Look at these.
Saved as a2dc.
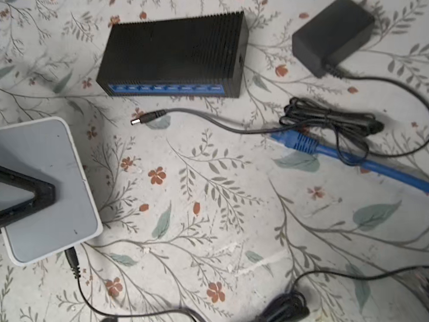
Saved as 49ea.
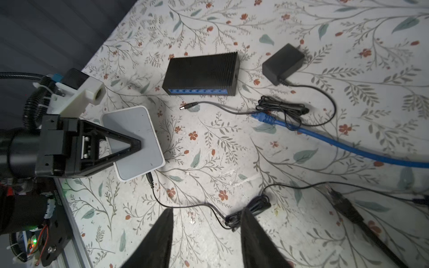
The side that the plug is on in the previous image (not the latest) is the right.
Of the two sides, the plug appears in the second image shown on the right.
